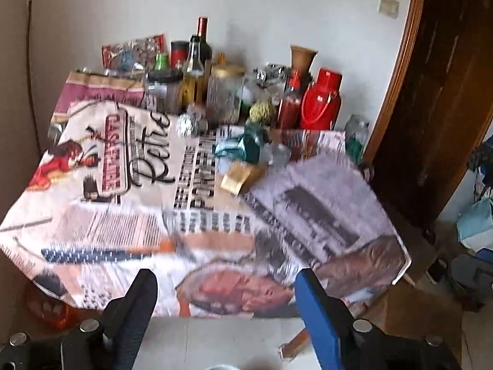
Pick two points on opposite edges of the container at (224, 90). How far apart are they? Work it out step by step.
Real size ~ 9.1 cm
Edges: (207, 94), (241, 98)
Apparent size = sqrt((241 - 207)**2 + (98 - 94)**2) = 34 px
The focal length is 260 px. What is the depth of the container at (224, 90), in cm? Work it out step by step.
Depth = focal length * real size / apparent size = 260 * 9.1 / 34 = 69.6 cm
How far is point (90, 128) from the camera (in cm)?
55.4
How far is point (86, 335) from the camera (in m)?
0.069
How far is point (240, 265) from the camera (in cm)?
37.5
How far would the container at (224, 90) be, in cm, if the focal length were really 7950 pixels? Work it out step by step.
Depth = focal length * real size / apparent size = 7950 * 9.1 / 34 = 2127.8 cm
